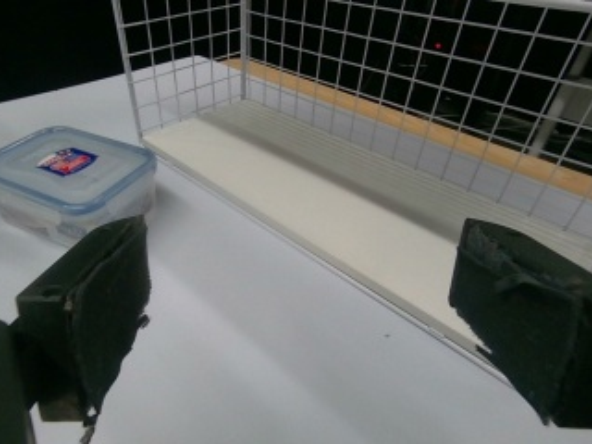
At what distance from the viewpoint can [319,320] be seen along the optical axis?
26.5cm

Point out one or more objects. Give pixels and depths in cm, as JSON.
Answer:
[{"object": "sticker", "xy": [67, 161], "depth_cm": 29.3}]

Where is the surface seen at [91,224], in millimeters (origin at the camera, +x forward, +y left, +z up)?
(264, 140, -2)

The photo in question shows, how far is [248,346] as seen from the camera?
0.244 metres

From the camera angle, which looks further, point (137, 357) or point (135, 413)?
point (137, 357)

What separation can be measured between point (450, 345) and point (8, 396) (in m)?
0.254

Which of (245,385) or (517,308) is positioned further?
(245,385)

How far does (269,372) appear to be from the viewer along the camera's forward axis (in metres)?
0.232

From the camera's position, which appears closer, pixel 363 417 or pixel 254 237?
pixel 363 417

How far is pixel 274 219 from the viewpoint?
12.71 inches

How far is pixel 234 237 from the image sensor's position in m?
0.321

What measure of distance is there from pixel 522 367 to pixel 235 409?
0.563 feet

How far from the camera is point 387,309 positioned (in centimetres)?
27.7

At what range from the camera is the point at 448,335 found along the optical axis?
25.5 cm

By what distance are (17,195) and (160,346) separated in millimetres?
149

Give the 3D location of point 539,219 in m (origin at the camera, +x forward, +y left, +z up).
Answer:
(0.350, -0.200, 0.002)

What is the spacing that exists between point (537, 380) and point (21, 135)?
511 mm

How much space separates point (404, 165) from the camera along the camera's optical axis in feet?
1.319
